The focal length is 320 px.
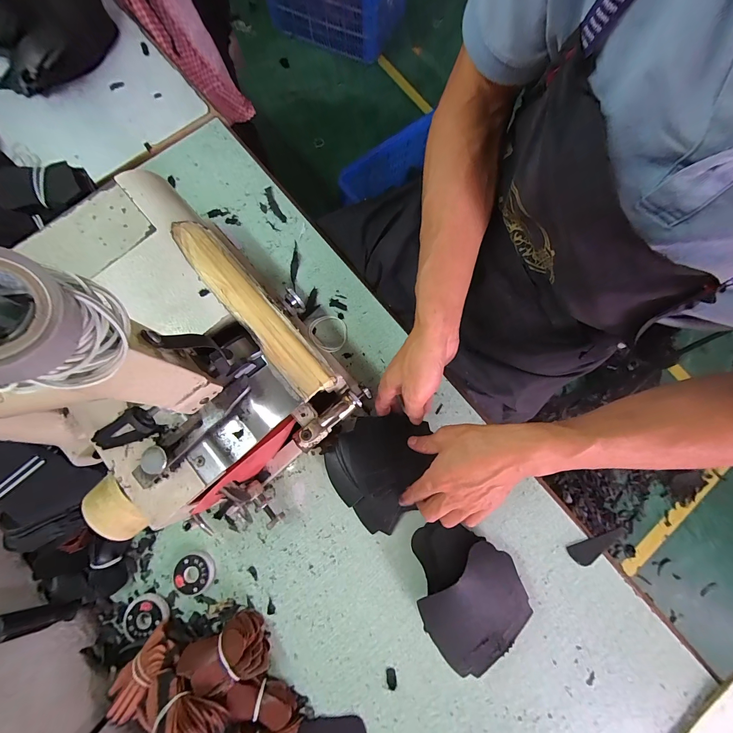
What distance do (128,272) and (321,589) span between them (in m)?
0.428

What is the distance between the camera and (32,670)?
31.9 centimetres

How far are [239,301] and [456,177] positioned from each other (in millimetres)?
247

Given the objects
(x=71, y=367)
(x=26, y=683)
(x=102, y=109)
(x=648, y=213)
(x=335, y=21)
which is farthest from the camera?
(x=335, y=21)

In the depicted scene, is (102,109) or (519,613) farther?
(102,109)

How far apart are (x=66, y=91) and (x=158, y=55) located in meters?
0.166

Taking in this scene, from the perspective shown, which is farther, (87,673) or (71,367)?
(87,673)

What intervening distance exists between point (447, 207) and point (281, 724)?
0.570m

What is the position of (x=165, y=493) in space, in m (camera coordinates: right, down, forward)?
(-0.183, 0.116, 0.291)

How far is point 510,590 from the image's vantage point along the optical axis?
1.177 feet

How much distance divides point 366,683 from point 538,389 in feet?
1.366

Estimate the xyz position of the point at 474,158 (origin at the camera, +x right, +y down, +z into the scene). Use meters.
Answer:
(0.102, -0.197, 0.301)

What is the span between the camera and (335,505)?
0.422 meters

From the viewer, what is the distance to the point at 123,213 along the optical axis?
353mm

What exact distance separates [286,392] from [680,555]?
1439mm

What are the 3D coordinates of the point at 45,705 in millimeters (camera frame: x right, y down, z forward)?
(-314, 331, 312)

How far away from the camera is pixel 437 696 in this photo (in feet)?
1.218

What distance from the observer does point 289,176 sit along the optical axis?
1.445m

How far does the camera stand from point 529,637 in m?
0.380

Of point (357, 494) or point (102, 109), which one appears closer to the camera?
point (357, 494)

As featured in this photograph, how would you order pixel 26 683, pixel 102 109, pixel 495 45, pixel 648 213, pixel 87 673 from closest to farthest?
pixel 648 213 < pixel 495 45 < pixel 26 683 < pixel 87 673 < pixel 102 109

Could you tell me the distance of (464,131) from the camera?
29.1cm

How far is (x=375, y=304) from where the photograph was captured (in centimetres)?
48.0
